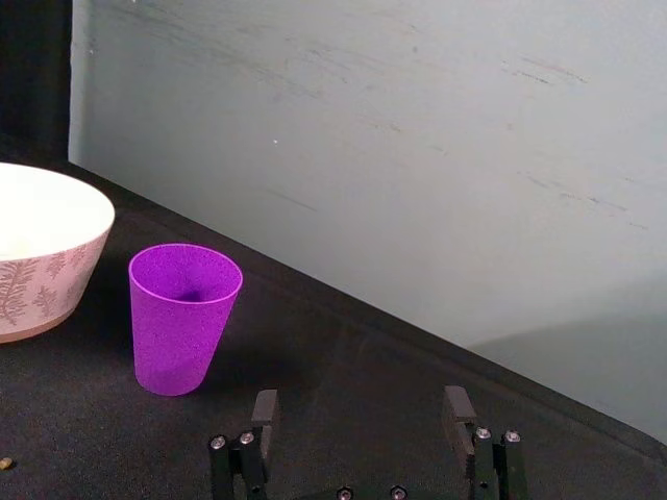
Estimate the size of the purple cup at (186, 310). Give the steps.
Physical span ≈ 9.7 cm
Edges: (186, 244), (186, 393)
Apparent span = 393 - 244 = 149 px
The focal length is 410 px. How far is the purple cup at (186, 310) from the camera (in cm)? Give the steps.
Depth = focal length × physical span / apparent span = 410 × 9.7 / 149 = 26.7 cm
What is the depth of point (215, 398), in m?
0.277
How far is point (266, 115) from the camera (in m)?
0.717
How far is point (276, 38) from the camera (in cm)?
66.6
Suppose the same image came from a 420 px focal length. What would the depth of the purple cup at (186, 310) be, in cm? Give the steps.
Depth = focal length × physical span / apparent span = 420 × 9.7 / 149 = 27.3 cm
